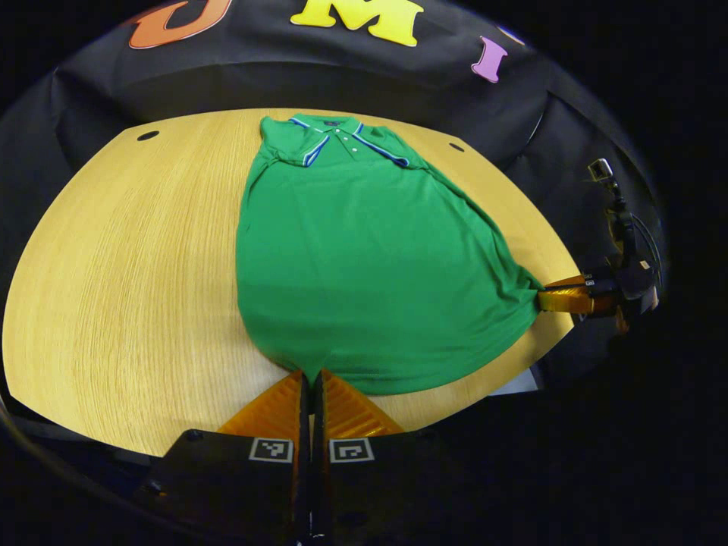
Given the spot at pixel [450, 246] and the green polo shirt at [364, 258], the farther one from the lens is the spot at pixel [450, 246].
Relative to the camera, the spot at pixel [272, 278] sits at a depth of 7.1in.
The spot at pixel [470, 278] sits 9.6in from the camera.
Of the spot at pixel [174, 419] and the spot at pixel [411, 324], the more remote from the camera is the spot at pixel [411, 324].
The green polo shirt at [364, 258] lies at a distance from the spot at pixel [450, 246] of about 4.4in.
